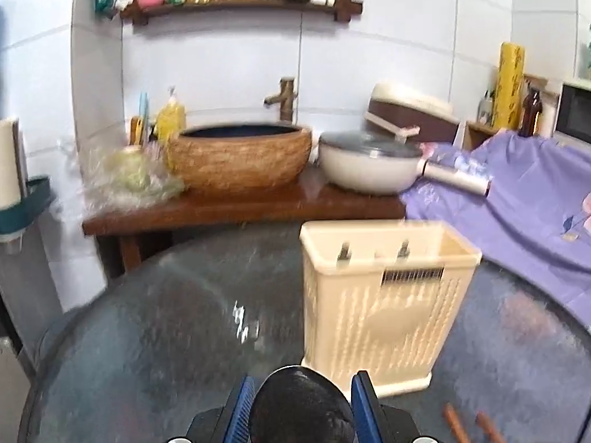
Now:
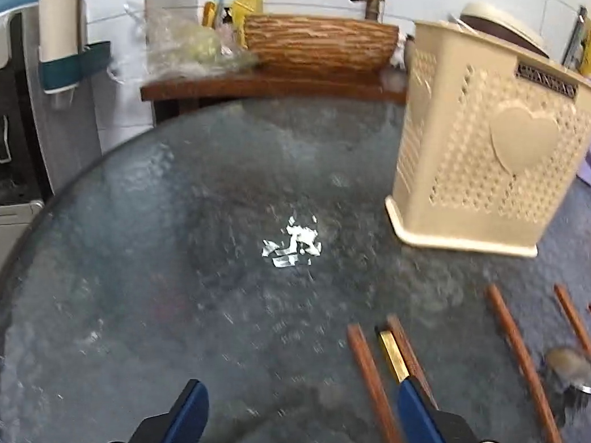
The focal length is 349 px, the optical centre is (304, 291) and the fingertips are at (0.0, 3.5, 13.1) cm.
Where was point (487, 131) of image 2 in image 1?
[365, 327]
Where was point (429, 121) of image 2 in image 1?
[318, 327]
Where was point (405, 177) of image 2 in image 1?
[309, 353]
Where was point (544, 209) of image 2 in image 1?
[429, 351]
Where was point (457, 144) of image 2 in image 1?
[343, 338]
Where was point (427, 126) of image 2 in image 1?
[317, 329]
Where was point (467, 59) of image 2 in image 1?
[338, 288]
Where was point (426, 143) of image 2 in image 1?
[318, 339]
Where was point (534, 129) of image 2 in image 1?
[406, 313]
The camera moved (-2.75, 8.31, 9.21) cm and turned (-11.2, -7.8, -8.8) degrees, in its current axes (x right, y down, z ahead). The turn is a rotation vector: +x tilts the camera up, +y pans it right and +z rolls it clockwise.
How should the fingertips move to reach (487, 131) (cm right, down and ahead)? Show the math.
In image 1: (365, 327)
Lens distortion: too large to triangulate
Depth ≈ 17.7 cm
Right of the camera ≈ 11.3 cm
Down from the camera ≈ -9.8 cm
From the fingertips = (right, down, depth) - fingertips = (11.3, -9.8, 17.7) - (0.0, 3.5, 13.1) = (11.3, -13.3, 4.6) cm
Between the fingers? no
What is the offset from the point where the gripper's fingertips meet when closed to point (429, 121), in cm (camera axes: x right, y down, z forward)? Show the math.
In image 1: (318, 327)
Lens distortion: too large to triangulate
Depth ≈ 18.3 cm
Right of the camera ≈ 7.5 cm
Down from the camera ≈ -10.3 cm
From the fingertips = (right, down, depth) - fingertips = (7.5, -10.3, 18.3) - (0.0, 3.5, 13.1) = (7.5, -13.8, 5.2) cm
Between the fingers? no
